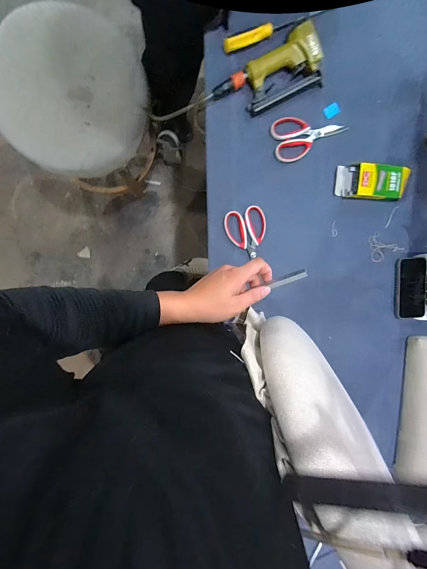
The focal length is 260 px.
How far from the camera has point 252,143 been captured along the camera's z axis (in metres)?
0.64

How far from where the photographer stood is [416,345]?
69.0cm

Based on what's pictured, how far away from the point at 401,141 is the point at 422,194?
0.15 m

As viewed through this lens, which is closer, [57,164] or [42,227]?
[57,164]

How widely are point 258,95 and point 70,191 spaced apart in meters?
1.07

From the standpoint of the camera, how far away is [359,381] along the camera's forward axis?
0.73 metres

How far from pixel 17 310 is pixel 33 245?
128.9 centimetres

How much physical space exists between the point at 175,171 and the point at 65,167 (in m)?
0.59

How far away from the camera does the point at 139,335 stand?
35.8 centimetres

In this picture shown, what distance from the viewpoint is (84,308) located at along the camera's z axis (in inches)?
13.02

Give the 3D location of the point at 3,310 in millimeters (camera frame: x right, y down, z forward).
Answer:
(-219, 27, 276)

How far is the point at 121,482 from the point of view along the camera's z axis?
0.920ft

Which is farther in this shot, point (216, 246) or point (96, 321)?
point (216, 246)

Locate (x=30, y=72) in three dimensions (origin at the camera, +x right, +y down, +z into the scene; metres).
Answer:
(-0.492, -0.570, 0.711)

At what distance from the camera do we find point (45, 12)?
669 millimetres

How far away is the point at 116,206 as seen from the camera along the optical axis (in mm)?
1348

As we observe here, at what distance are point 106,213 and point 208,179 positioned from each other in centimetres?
89.7

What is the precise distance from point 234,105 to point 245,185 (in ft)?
0.60

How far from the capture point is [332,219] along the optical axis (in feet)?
2.23

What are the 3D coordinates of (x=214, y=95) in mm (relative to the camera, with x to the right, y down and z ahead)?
(3, -434, 607)

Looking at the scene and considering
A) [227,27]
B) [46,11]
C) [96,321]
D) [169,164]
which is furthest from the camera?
[169,164]

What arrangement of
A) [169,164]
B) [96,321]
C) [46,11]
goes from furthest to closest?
1. [169,164]
2. [46,11]
3. [96,321]
